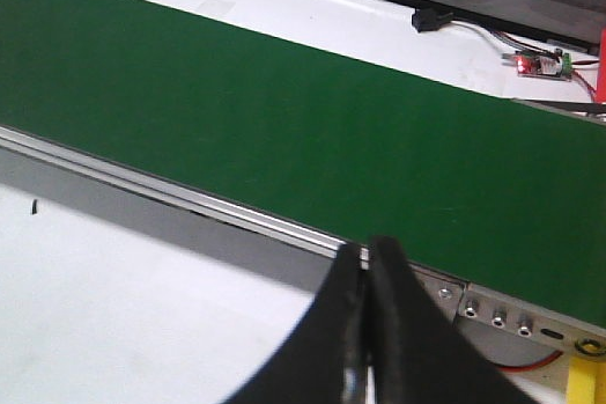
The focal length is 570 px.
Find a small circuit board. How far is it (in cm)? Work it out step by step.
Location: (536, 66)
Endpoints: (515, 65), (571, 65)
Size in pixels = 571 − 515 = 56 px
Real size ≈ 5.0 cm
Distance = focal length × real size ÷ size in pixels = 570 × 5.0 ÷ 56 = 50.9 cm
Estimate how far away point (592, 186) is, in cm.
34.9
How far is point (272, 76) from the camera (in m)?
0.40
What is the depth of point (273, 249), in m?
0.39
